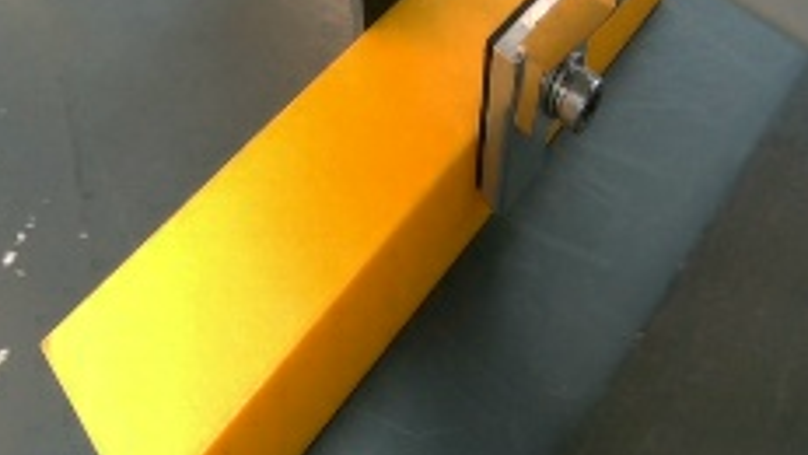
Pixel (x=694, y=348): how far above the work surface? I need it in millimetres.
20 mm.
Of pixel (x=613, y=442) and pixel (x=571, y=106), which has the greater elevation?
Pixel (x=571, y=106).
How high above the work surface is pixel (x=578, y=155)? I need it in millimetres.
0 mm.
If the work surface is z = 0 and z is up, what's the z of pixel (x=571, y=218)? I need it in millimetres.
0 mm.
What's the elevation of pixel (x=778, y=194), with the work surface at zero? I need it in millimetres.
19 mm.
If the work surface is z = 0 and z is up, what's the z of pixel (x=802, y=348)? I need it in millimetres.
36 mm.
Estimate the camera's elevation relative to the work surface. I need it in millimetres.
137 mm.
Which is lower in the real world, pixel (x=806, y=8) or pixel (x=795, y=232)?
Pixel (x=795, y=232).
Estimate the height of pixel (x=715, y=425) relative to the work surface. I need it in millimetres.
30 mm.
